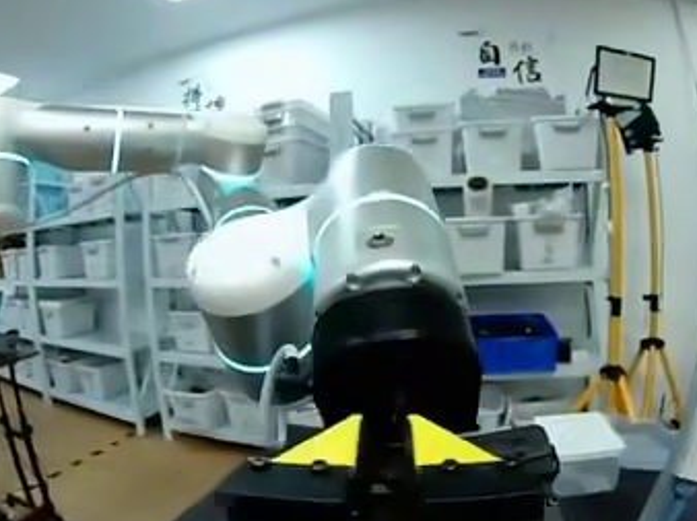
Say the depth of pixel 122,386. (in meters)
about 2.745 m
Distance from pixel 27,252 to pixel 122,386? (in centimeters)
about 133.5 cm
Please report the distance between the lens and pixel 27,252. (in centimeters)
about 278.2 cm
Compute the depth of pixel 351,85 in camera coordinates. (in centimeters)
about 245.1 cm
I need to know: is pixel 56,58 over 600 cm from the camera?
no
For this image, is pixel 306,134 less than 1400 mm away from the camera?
no
